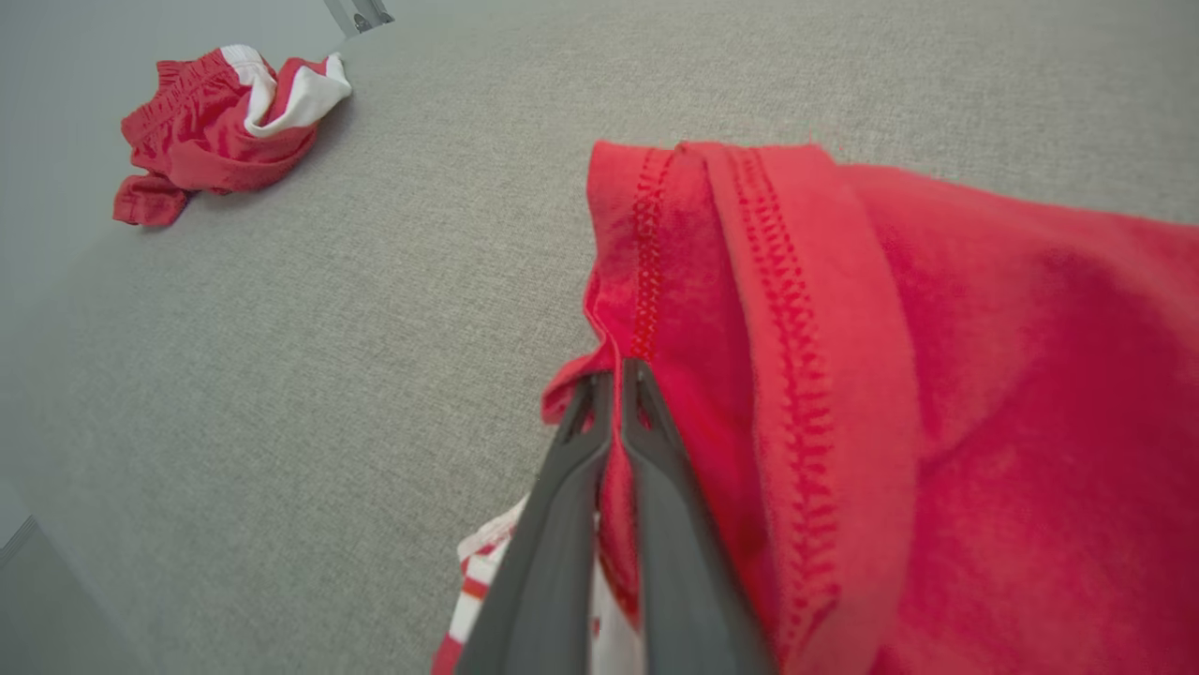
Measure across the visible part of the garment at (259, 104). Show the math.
Actual size ≈ 15.4 cm
Edge pixels: (131, 156), (343, 72)
Size in pixels = √((343 - 131)² + (156 - 72)²) = 228 px
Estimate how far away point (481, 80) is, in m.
0.29
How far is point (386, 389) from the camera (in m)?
0.17
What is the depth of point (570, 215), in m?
0.20
